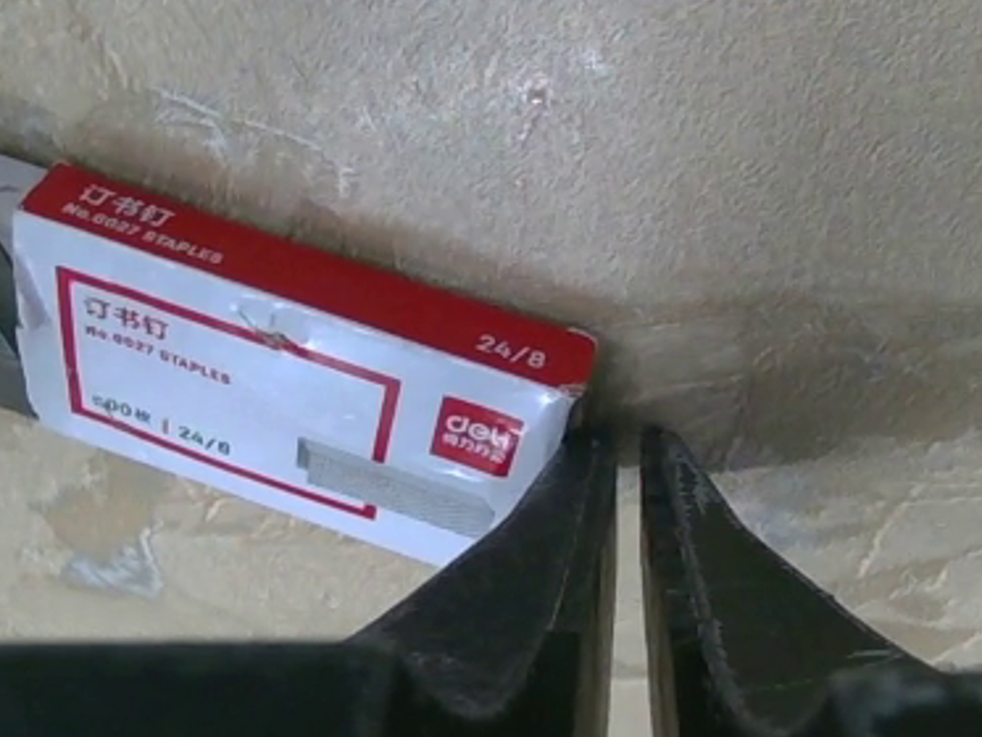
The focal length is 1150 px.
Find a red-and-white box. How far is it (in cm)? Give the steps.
Pixel: (246, 359)
Endpoints: (19, 288), (547, 461)
Span in the image = sqrt((547 - 19)^2 + (461 - 288)^2) = 556 px
Physical span ≈ 6.7 cm
Depth = focal length * physical span / span in the image = 1150 * 6.7 / 556 = 13.9 cm
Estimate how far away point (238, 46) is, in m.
0.123
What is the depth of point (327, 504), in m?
0.150
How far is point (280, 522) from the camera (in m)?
0.176
